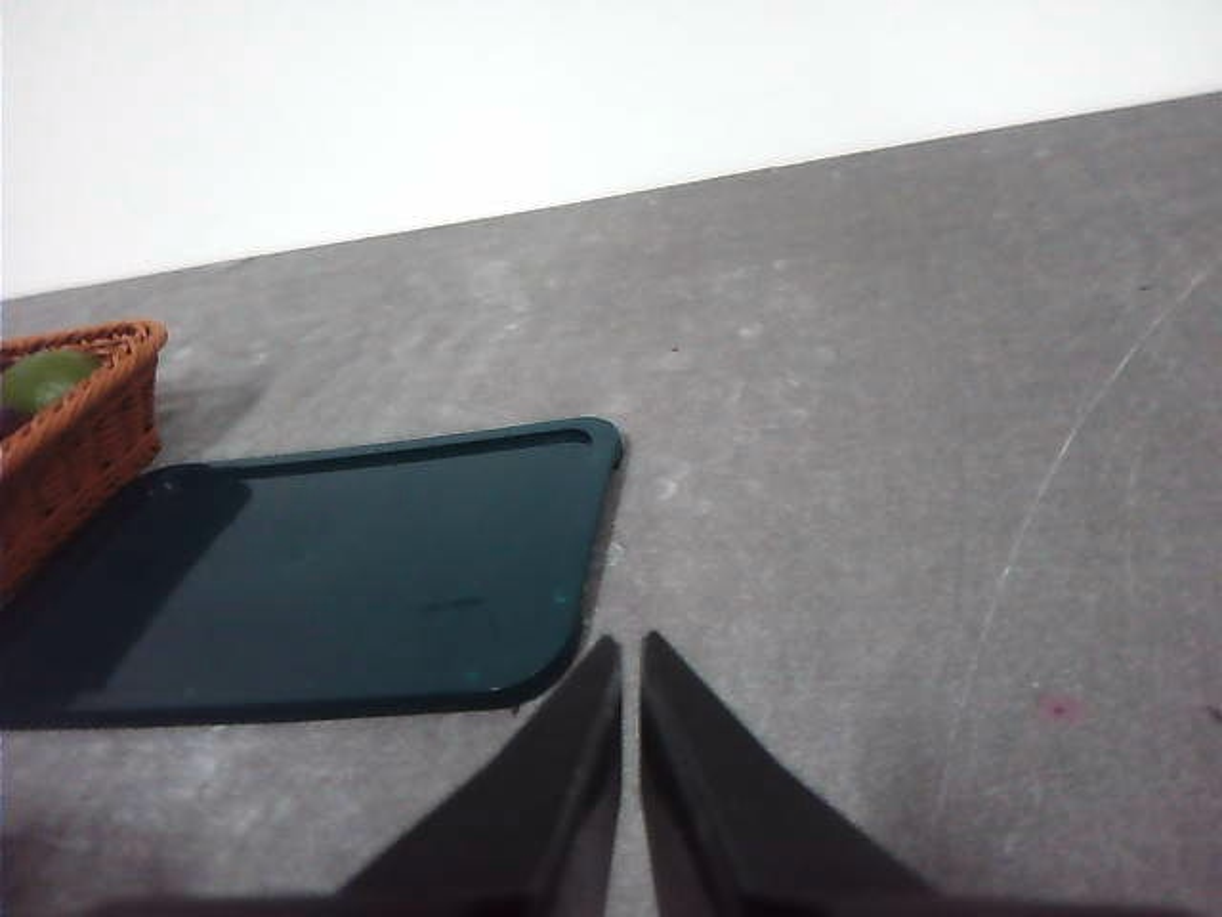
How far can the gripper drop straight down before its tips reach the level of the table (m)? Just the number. 0.117
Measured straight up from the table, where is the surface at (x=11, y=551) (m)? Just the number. 0.019
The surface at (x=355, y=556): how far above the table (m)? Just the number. 0.000
